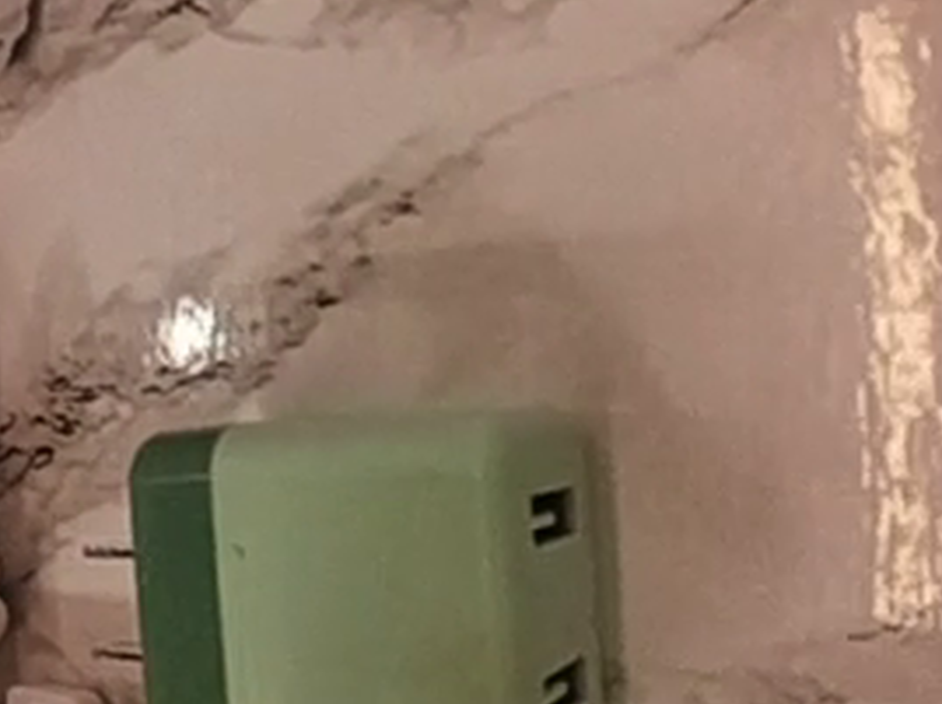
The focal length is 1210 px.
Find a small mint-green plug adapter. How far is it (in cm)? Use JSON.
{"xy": [362, 607], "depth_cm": 11.2}
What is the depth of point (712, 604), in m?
0.121
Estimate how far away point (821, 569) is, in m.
0.116
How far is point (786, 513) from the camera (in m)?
0.119
